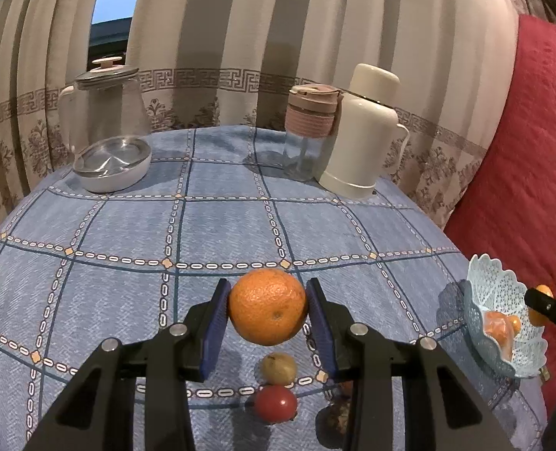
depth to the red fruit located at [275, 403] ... 12.4 centimetres.
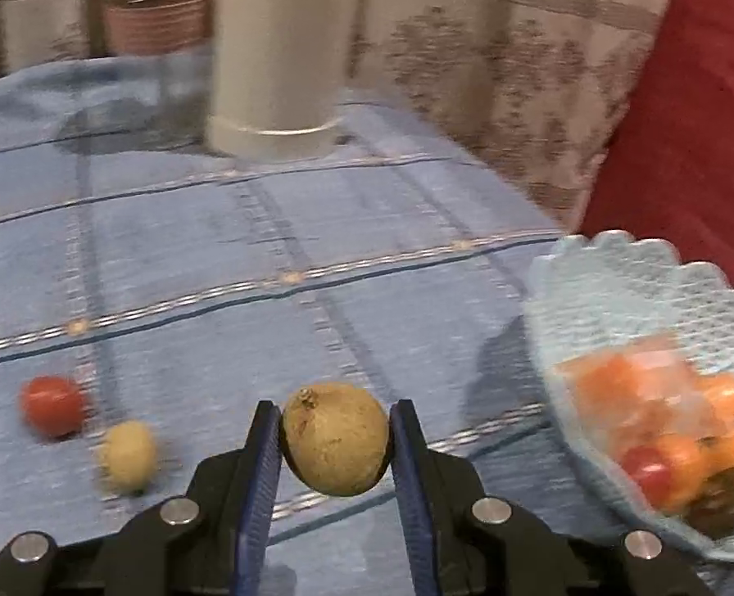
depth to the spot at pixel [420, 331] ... 27.7 centimetres.
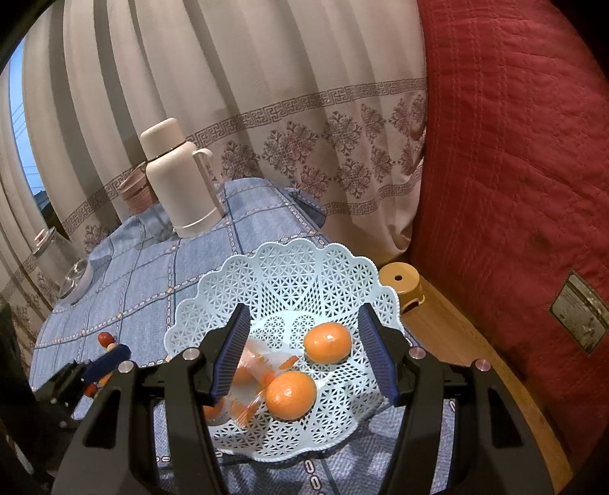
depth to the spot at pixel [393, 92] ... 63.7 centimetres.
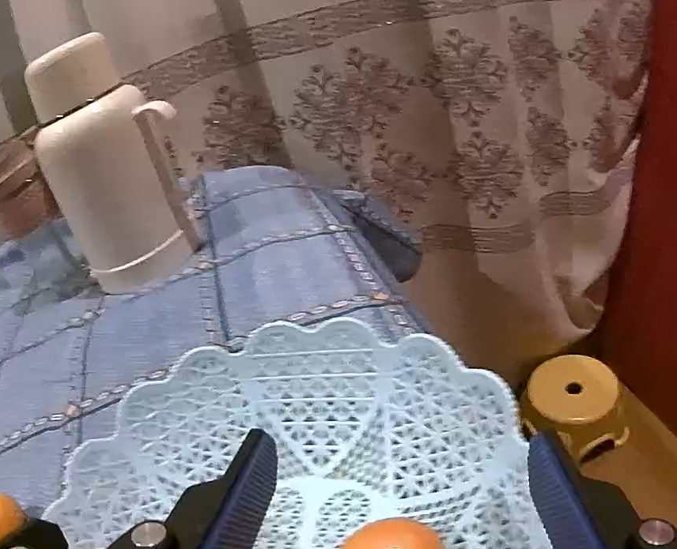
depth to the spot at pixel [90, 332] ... 39.2 centimetres.
